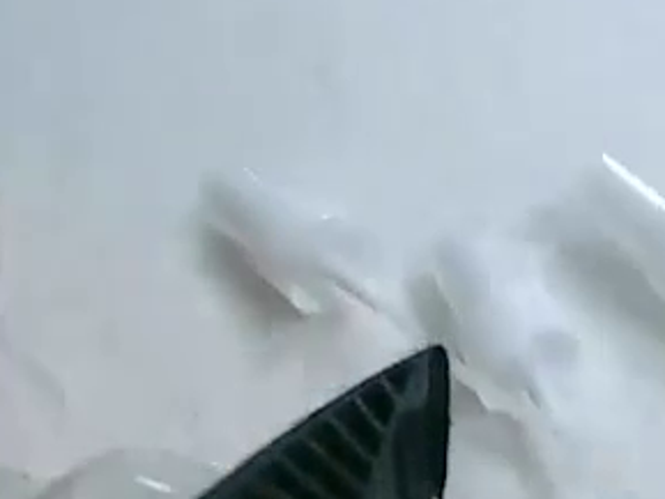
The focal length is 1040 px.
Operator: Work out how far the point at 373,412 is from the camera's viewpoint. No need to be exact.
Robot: 5 inches.
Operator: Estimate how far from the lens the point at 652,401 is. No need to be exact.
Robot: 8 inches.
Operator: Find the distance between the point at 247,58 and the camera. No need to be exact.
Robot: 11 inches.
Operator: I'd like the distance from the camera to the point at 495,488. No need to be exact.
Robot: 8 inches.
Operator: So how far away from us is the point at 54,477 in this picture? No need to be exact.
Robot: 9 inches.
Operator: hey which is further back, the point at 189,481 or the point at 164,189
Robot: The point at 164,189.
